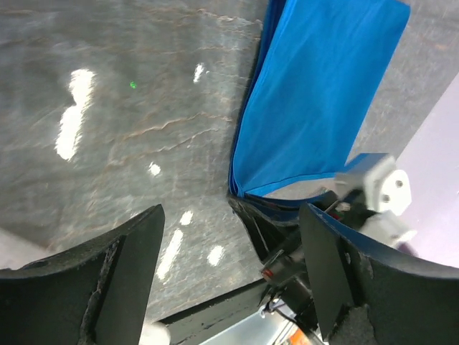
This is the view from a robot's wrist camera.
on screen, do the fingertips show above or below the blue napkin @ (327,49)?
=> Below.
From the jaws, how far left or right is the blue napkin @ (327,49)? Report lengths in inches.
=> 4.0 inches right.
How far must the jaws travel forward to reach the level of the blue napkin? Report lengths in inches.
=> 8.2 inches.
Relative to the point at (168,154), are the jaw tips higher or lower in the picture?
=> Lower.
